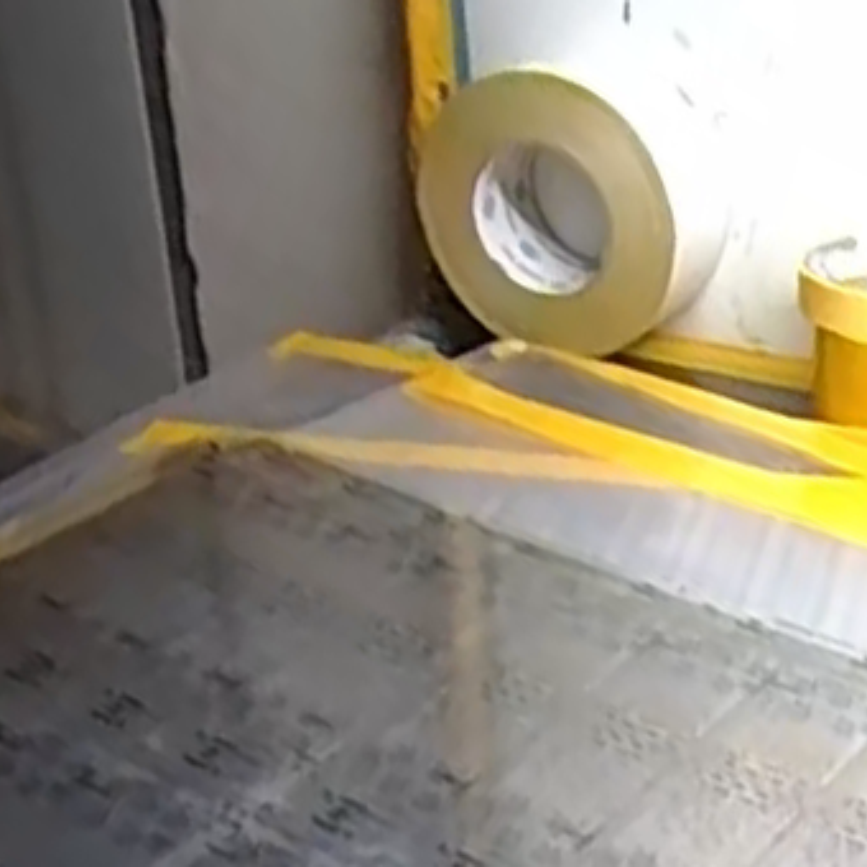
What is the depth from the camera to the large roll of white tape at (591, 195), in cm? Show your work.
Opposite edges: (417, 212), (728, 212)
Real size across the line of sight ≈ 15.0 cm
Size in the image = 728 - 417 = 311 px
Focal length ≈ 1650 px
Depth = focal length * real size / size in the image = 1650 * 15.0 / 311 = 79.6 cm
